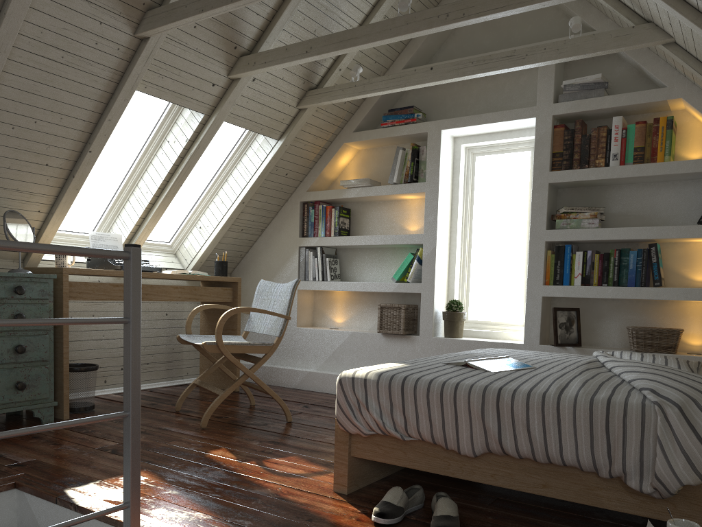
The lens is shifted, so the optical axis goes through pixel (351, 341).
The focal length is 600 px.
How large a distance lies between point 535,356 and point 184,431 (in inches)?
68.5

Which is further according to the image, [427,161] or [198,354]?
[198,354]

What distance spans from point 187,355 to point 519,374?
3.12 m

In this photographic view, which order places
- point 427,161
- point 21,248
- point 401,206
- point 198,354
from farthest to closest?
point 198,354, point 401,206, point 427,161, point 21,248

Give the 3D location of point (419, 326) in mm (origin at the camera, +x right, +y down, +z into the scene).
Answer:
(477, -105, 4214)

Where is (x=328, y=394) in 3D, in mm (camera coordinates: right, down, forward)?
(-164, 373, 4305)

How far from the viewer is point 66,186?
127 inches

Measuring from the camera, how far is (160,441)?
9.23ft

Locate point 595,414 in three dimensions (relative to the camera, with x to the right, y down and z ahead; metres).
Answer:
(0.66, 0.19, 1.62)

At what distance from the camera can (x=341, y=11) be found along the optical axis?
339 centimetres

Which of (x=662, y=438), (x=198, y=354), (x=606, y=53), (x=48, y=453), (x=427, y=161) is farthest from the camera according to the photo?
(x=198, y=354)

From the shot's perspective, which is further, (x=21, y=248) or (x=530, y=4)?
(x=530, y=4)

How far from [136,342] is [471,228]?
2942 millimetres

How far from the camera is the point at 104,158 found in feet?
11.8

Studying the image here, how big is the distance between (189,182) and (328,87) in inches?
46.5

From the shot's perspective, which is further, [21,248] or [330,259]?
[330,259]

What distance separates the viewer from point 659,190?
3.36 m

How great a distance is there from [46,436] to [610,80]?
3.57 m

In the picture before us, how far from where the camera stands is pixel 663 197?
335 centimetres

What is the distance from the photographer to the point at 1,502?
2143 mm

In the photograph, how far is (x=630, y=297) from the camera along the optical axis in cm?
328

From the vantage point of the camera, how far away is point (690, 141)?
10.7 feet

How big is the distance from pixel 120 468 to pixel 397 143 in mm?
2905
